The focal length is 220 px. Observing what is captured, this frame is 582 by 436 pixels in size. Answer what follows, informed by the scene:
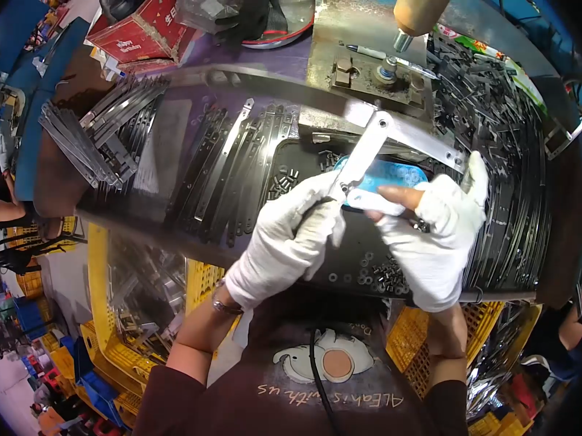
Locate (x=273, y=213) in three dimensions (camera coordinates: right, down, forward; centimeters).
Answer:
(-1.4, -0.3, 16.9)

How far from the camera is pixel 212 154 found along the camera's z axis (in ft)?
1.234

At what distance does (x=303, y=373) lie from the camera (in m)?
0.209

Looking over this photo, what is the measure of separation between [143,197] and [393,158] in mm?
470

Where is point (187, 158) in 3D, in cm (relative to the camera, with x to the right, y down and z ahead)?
(-19.6, -11.4, 38.5)

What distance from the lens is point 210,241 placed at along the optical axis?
38.8 cm

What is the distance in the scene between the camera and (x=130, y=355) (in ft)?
1.919

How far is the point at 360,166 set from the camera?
147mm

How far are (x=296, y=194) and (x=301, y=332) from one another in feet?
0.738

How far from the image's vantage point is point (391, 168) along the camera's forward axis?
295 mm

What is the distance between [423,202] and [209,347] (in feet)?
1.027

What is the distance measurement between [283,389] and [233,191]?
0.309m

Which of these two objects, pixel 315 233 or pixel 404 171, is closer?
pixel 315 233

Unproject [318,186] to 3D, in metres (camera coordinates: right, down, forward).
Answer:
(0.020, -0.022, 0.159)

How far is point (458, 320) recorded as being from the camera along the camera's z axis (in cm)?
19.1

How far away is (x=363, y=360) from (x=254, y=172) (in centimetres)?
33.4

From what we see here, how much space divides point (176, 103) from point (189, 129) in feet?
0.262

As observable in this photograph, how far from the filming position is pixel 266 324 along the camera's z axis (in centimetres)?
34.9

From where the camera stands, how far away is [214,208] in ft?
1.244
